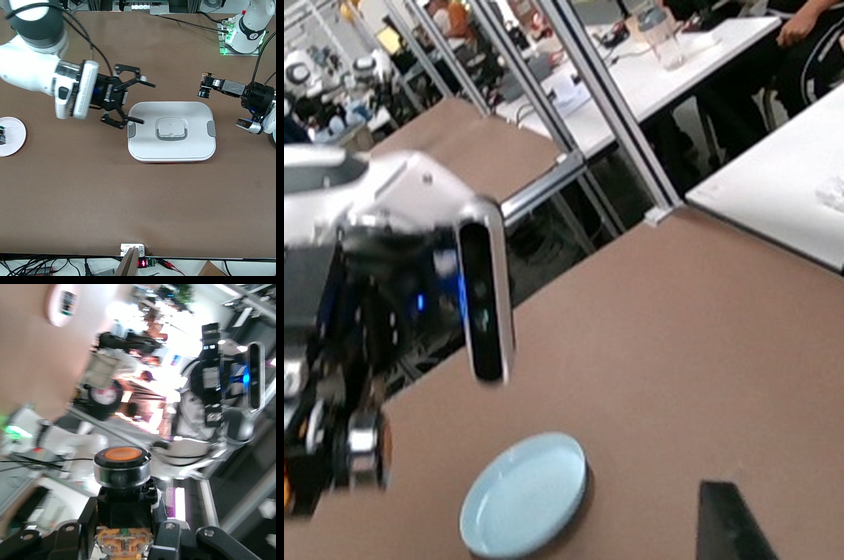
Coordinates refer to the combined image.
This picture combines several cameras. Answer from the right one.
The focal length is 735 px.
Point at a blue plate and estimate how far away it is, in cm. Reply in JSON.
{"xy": [524, 494], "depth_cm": 94.0}
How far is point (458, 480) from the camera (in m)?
1.055
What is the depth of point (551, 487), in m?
0.919
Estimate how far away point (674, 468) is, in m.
0.843
